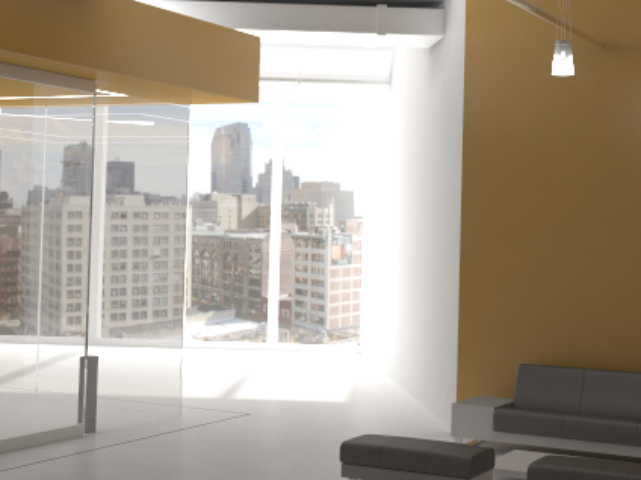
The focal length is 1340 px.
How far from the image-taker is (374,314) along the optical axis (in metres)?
20.0

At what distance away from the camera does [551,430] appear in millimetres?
11980

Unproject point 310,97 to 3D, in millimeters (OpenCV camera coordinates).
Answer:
(-160, -2288, 21425)

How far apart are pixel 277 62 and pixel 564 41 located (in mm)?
10070

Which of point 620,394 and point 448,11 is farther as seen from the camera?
point 448,11

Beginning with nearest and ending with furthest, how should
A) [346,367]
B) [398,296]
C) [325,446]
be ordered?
[325,446] < [398,296] < [346,367]

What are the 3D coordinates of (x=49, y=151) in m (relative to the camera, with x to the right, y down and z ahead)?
(-2.39, -0.78, 11.67)

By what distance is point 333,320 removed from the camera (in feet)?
70.5

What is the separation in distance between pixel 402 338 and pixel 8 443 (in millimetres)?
6910

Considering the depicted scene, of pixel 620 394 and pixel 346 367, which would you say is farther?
pixel 346 367

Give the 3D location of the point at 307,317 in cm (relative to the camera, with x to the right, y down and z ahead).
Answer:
(-21, 123, 2146)

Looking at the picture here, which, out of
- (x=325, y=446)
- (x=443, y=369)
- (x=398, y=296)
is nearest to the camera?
(x=325, y=446)

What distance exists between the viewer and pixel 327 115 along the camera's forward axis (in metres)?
21.5

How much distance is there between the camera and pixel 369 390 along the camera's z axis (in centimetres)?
1670

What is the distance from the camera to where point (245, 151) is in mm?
21342

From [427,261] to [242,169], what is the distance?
258 inches

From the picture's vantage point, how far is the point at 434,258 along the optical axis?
49.0 ft

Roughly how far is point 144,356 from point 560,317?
403 cm

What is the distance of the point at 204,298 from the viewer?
21.3m

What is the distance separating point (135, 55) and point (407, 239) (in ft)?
19.4

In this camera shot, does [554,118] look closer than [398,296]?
Yes

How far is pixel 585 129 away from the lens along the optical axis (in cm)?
1295

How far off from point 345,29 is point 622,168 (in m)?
3.46
